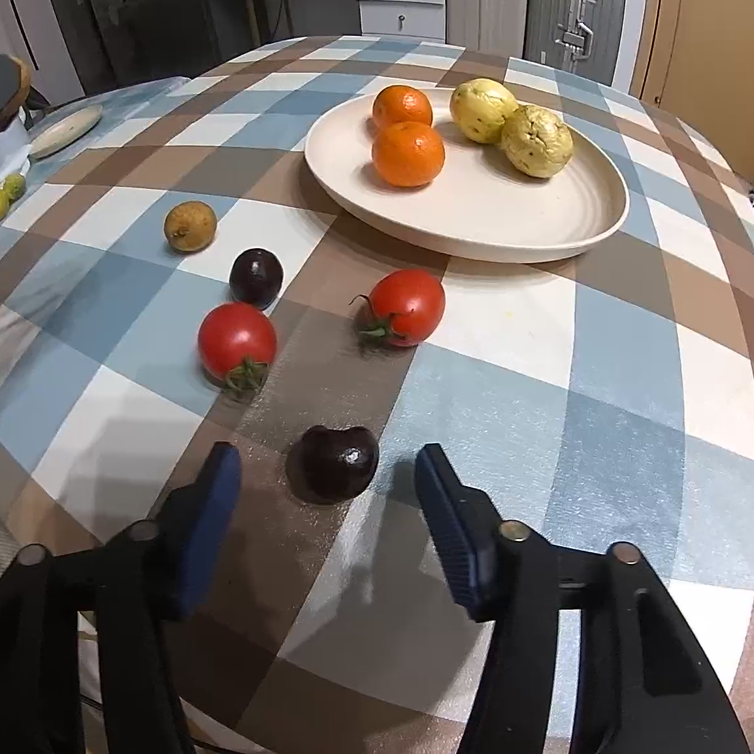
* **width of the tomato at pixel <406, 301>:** 1.1 inches
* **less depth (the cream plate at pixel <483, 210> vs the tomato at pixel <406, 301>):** the tomato
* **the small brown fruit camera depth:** 7.5 inches
